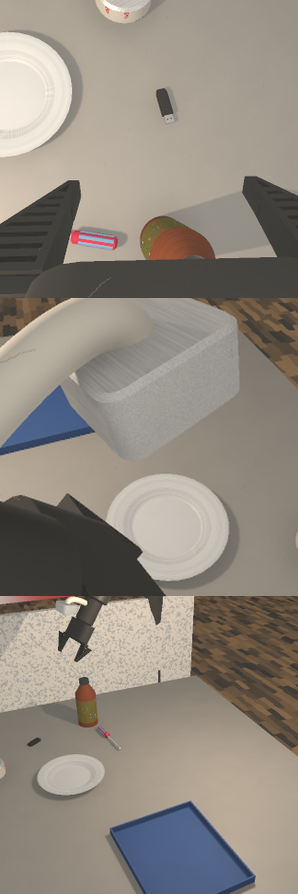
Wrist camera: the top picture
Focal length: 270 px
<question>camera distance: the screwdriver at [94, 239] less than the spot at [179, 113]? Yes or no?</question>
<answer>yes</answer>
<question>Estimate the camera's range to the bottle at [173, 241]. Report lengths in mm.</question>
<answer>roughly 256 mm</answer>
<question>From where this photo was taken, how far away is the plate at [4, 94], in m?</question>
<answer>roughly 0.359 m</answer>
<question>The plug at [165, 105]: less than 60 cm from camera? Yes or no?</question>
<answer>yes</answer>
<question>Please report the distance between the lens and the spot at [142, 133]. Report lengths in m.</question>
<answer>roughly 0.382 m</answer>
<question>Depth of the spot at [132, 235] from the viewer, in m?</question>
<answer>roughly 0.364 m</answer>
